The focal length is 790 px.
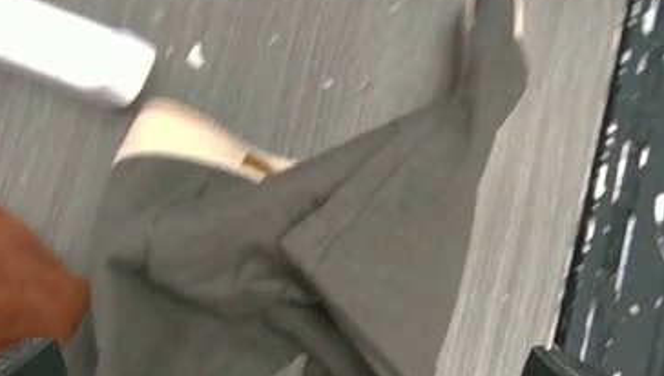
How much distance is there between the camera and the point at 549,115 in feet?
1.25

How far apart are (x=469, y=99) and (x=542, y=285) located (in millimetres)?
103

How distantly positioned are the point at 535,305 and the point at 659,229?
0.225ft

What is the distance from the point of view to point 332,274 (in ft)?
0.91

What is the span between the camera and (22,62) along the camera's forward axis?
352 mm

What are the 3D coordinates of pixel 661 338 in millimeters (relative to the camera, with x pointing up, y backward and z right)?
(-68, -355, 148)

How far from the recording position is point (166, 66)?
1.234ft

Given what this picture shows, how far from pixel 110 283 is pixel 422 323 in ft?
0.37

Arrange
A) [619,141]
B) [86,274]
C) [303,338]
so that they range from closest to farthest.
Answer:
[303,338], [86,274], [619,141]

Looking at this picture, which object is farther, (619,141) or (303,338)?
(619,141)

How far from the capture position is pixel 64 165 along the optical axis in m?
0.36

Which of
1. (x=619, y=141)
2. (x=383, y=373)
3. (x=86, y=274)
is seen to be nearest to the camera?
(x=383, y=373)

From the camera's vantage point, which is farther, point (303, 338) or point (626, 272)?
point (626, 272)

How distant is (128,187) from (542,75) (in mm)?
201

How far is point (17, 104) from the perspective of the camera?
1.206 ft

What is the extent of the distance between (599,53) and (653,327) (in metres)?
0.13

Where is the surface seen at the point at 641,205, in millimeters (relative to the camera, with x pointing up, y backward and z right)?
(-9, -371, 143)

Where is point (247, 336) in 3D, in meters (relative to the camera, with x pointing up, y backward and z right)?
(-0.064, -0.334, -0.037)

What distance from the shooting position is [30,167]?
0.36 m

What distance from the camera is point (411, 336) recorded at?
0.28 metres

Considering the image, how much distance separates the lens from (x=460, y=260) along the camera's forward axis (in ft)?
0.98

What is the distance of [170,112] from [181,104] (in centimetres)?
2.0
